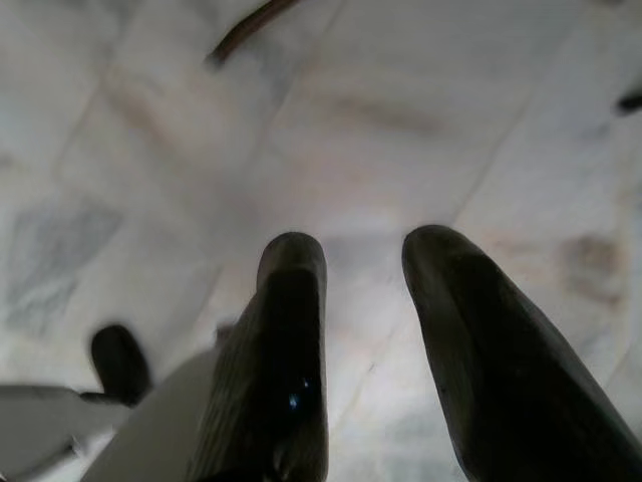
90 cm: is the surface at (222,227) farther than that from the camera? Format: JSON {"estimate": false}
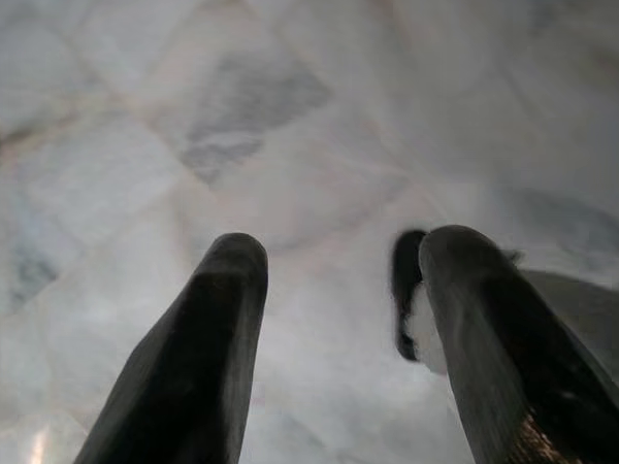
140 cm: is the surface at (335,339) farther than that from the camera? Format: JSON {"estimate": false}
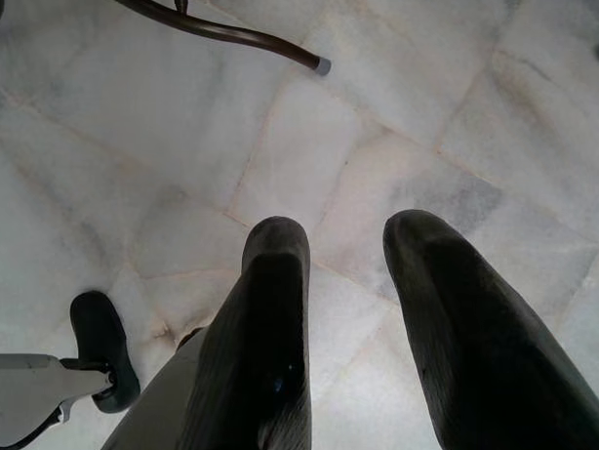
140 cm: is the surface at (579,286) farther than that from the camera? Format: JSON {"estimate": false}
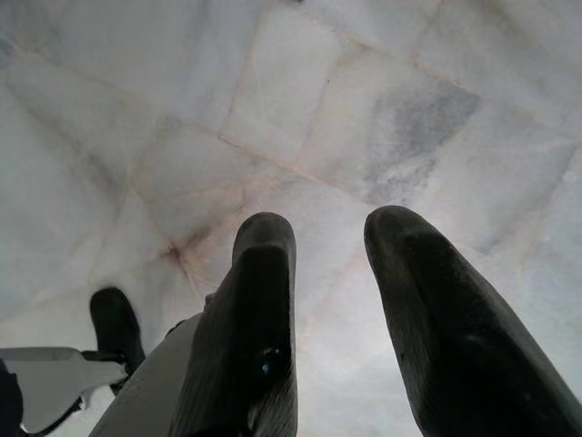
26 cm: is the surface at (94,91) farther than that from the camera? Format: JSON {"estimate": true}
